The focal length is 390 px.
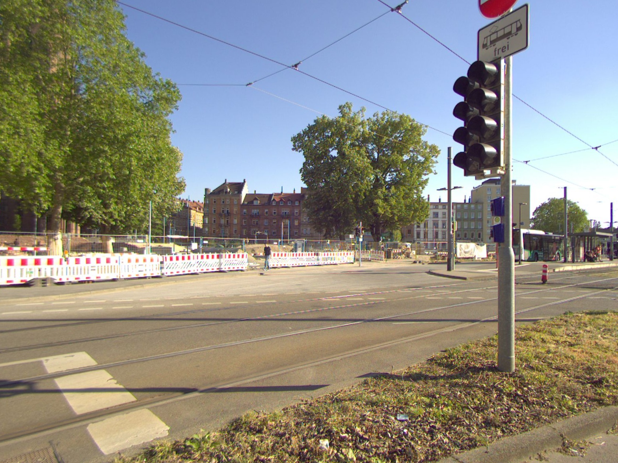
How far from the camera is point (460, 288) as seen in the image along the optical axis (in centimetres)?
1309

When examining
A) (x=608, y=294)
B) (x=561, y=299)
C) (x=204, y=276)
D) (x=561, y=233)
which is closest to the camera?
(x=561, y=299)

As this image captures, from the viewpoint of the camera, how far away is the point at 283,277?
57.2ft

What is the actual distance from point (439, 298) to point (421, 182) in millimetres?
48434

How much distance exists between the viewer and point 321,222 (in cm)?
5438

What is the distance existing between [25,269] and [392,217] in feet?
168

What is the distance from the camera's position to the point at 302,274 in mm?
19206

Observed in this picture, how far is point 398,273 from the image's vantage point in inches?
766

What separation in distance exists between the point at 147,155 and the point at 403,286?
22.7 meters

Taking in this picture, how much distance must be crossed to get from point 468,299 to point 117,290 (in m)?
10.7

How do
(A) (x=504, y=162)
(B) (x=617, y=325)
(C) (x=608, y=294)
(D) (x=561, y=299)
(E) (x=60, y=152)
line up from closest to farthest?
(A) (x=504, y=162), (B) (x=617, y=325), (D) (x=561, y=299), (C) (x=608, y=294), (E) (x=60, y=152)

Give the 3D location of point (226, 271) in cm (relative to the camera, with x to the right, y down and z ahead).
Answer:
(-444, 206, 2096)

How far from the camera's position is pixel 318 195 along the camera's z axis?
55.4 m

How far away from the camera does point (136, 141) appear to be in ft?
85.7

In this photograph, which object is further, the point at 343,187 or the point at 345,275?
the point at 343,187

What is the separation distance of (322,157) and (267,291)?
41693 millimetres

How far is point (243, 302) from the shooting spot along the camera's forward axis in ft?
31.7

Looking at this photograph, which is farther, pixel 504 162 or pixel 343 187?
pixel 343 187

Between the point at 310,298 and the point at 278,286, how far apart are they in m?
3.37

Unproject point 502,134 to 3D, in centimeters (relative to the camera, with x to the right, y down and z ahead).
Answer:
(203, -98, 405)

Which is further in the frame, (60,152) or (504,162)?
(60,152)

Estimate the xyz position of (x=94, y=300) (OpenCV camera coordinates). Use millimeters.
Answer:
(-5628, 1740, 10271)

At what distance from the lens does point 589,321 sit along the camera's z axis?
262 inches
